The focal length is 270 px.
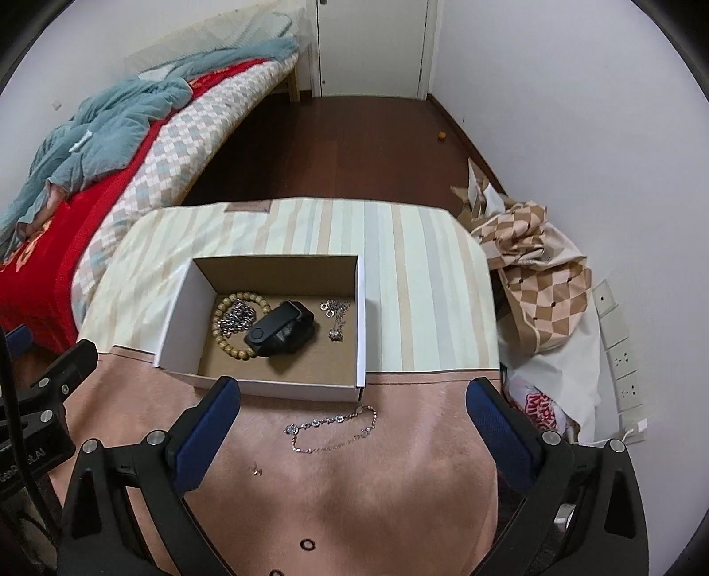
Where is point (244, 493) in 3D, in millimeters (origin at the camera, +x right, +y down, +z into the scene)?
(-103, 182, 197)

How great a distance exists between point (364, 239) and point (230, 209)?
210 millimetres

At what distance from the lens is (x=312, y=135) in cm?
136.2

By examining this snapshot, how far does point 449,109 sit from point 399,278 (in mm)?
1795

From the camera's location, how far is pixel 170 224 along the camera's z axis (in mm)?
368

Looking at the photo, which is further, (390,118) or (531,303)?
(390,118)

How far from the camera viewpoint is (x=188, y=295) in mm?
241

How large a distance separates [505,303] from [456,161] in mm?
993

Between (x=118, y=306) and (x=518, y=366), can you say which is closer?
(x=118, y=306)

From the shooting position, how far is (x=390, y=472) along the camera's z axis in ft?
0.698

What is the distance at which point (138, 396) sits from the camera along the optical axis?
0.234 m

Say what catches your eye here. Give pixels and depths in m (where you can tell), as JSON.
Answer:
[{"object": "small silver necklace", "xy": [336, 317]}, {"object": "black smart band", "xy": [278, 330]}, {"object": "open cardboard box", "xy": [283, 390], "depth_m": 0.206}, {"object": "dark ring", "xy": [306, 544]}, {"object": "wooden bead bracelet", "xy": [223, 310]}, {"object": "tiny earring", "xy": [256, 471], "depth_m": 0.210}]

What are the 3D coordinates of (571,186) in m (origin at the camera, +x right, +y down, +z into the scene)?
(0.677, -0.353, 0.585)

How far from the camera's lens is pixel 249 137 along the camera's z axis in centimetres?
138.0

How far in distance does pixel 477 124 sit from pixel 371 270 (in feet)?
4.551

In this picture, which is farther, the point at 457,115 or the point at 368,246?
the point at 457,115

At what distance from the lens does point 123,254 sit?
1.096 feet

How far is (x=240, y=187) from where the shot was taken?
111.5cm
